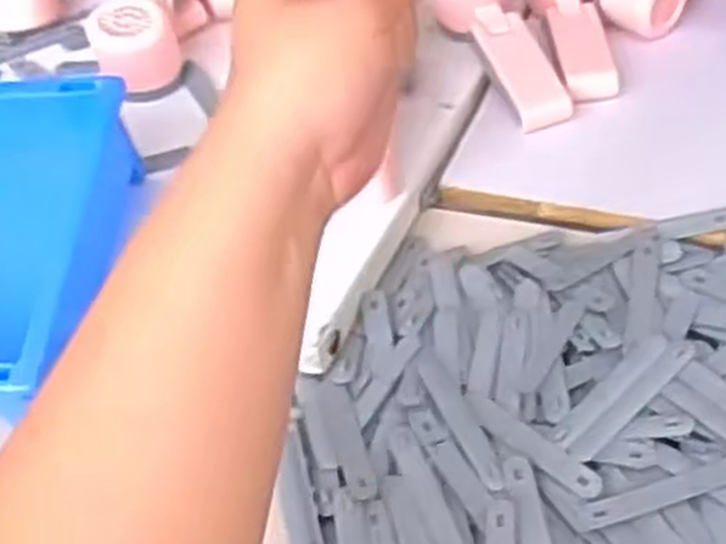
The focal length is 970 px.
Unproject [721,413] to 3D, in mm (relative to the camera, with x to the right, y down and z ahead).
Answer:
(190, 75, 491)

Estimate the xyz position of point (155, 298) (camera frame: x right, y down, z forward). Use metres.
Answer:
(-0.069, 0.009, 0.339)

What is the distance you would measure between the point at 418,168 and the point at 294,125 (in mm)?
315

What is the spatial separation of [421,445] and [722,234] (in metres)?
0.242

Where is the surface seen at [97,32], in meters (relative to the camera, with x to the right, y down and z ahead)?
(-0.182, -0.166, 0.727)

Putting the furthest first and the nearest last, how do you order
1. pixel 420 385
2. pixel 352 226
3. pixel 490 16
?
pixel 490 16
pixel 352 226
pixel 420 385

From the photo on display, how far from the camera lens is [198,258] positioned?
346 mm

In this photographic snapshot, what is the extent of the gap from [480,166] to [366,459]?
25.1 centimetres

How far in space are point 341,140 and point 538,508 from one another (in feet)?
0.708

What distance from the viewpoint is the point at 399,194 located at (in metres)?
0.639

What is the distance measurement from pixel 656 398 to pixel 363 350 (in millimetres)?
173

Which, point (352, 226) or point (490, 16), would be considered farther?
point (490, 16)

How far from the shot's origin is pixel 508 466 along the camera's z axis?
496 mm

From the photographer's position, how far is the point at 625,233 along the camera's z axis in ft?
2.023

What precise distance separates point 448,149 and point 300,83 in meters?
0.324

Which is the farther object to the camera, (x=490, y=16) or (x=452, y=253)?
(x=490, y=16)

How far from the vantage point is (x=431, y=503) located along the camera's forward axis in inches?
19.34

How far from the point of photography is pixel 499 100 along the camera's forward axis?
70.1 centimetres

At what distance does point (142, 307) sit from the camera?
0.338 m

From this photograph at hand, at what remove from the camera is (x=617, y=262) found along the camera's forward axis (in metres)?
0.582

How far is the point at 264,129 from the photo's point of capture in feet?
1.194

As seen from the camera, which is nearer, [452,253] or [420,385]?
[420,385]

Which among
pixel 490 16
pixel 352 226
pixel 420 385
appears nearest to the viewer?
pixel 420 385
